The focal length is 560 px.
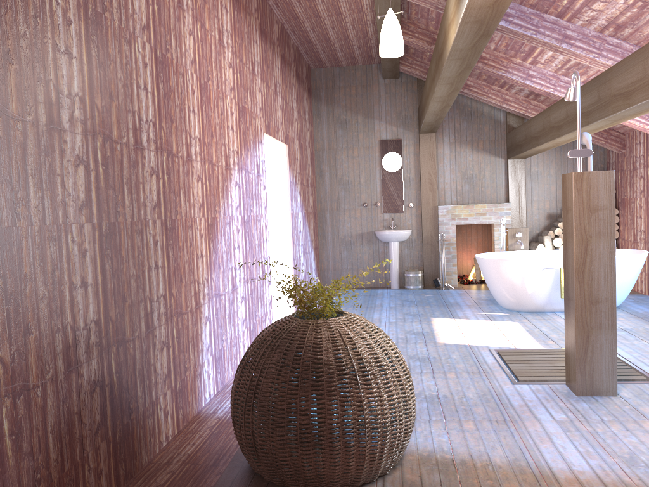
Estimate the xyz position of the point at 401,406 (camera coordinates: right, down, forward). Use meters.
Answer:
(0.37, 0.78, 2.70)

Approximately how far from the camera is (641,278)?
765 cm

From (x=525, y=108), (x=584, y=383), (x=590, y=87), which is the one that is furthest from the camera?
(x=525, y=108)

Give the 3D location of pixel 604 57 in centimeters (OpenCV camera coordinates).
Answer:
(256, -170, 514)

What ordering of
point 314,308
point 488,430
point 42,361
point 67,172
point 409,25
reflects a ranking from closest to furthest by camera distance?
1. point 42,361
2. point 67,172
3. point 314,308
4. point 488,430
5. point 409,25

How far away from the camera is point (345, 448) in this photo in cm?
252

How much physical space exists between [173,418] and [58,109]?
6.28ft

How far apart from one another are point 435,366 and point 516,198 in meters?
5.11

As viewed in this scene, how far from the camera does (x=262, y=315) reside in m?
5.55

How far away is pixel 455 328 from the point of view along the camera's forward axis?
19.5ft

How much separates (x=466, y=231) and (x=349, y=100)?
10.5 feet

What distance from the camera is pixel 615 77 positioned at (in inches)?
180

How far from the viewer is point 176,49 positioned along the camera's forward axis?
3.61 meters

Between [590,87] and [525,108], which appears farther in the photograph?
[525,108]

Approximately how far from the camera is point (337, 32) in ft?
24.3

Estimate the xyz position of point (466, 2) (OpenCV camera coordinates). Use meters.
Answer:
(0.82, -1.40, 3.26)

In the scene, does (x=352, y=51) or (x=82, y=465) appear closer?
(x=82, y=465)

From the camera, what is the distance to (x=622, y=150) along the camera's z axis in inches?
316

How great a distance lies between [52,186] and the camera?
88.9 inches

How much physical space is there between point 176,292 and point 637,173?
6767 mm

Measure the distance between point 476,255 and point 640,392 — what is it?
11.1 feet

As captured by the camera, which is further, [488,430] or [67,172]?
[488,430]

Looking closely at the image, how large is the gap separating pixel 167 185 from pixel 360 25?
4.70m
